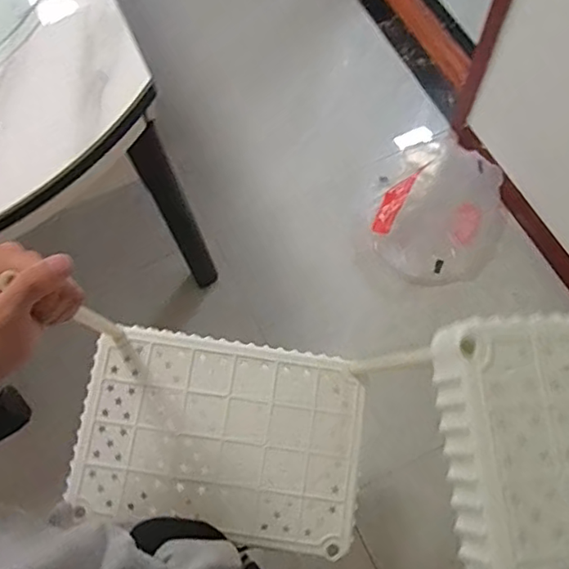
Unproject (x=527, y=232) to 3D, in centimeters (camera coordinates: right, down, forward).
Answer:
(67.5, -14.4, 160.2)

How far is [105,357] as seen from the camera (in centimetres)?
58.5

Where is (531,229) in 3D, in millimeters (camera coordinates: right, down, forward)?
(679, -152, 1584)

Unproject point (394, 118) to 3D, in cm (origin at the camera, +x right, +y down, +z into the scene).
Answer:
(34.4, -52.1, 180.7)

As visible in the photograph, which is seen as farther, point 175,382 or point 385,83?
point 385,83

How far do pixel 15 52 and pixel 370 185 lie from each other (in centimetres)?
103.2

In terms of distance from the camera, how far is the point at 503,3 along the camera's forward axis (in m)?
1.328

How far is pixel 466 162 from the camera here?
1.582 m

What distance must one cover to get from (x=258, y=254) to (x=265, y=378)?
1115 mm

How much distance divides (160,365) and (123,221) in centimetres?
118.7

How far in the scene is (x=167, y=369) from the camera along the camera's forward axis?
58.4 cm

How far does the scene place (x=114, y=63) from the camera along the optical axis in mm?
970

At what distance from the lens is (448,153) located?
1.573 meters

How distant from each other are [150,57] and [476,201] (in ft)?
4.531

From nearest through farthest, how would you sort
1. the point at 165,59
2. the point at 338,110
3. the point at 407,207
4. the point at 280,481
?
the point at 280,481
the point at 407,207
the point at 338,110
the point at 165,59

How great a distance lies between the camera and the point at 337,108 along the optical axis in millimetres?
1911

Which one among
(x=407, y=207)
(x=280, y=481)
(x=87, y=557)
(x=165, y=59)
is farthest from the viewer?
(x=165, y=59)

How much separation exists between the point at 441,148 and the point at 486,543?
4.473ft

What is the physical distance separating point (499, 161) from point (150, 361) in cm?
132.3

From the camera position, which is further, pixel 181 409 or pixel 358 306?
pixel 358 306

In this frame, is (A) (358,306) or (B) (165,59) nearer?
(A) (358,306)

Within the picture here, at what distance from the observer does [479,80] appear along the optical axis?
153.6 centimetres

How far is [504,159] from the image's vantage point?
1.588 meters
